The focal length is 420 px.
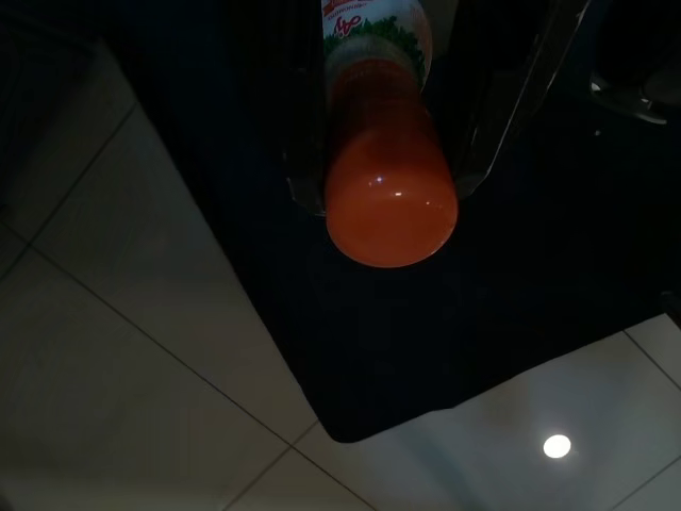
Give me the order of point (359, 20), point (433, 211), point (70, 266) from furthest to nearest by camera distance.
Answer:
point (70, 266)
point (359, 20)
point (433, 211)

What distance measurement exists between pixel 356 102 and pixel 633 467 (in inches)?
45.20

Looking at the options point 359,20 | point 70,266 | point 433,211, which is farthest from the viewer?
point 70,266

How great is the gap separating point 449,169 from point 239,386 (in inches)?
34.02

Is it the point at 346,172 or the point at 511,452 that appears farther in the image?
the point at 511,452

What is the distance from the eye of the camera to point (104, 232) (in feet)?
2.688

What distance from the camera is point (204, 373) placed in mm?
860

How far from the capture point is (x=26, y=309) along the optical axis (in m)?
0.848

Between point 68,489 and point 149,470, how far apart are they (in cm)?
19.2

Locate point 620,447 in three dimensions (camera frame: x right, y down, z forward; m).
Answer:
(0.602, 0.395, 0.899)

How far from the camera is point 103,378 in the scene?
2.855 feet

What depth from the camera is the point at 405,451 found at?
0.898 m

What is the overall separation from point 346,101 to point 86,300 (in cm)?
91.8

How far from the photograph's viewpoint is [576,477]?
36.12 inches

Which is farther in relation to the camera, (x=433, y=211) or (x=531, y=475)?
(x=531, y=475)

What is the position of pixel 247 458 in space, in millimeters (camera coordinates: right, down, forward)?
(-199, 419, 905)

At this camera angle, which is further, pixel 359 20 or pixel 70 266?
pixel 70 266

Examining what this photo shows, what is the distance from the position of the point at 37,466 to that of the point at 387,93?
46.15 inches

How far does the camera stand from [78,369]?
2.848 feet

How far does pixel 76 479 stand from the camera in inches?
36.36

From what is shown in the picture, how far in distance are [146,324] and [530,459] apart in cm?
85.5

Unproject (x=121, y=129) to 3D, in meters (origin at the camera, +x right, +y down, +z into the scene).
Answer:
(-0.394, -0.241, 0.758)

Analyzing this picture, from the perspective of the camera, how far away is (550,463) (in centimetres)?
90.8
